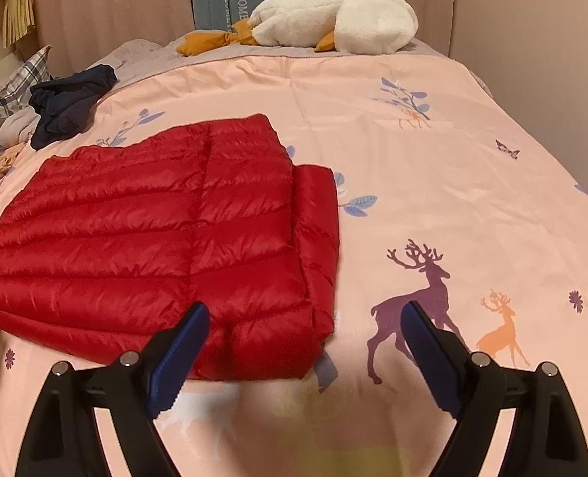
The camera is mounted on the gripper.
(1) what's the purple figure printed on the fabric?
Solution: a deer with antlers
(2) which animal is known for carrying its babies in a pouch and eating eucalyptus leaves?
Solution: that's the koala.
(3) Is the pink bedspread at pixel (502, 214) farther from the camera than the spot at (221, 278)? (yes/no)
Solution: yes
(4) Figure out whether the spot at (354, 9) or the spot at (483, 145) is nearer the camera.
Solution: the spot at (483, 145)
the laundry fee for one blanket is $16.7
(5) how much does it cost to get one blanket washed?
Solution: $16.7
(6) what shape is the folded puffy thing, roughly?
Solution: roughly rectangular
(7) Measure the straight-line distance from the pink bedspread at pixel (502, 214) to the point at pixel (339, 21). Measure in centimetres. A rough figure will do.
Solution: about 58 cm
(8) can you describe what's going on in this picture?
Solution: a puffy red quilted item is lying folded on a bed with a pale pink printed cover. there's a crumpled dark cloth off to the left and something white and fluffy at the far end. parts of a black and blue gripper show at the bottom.
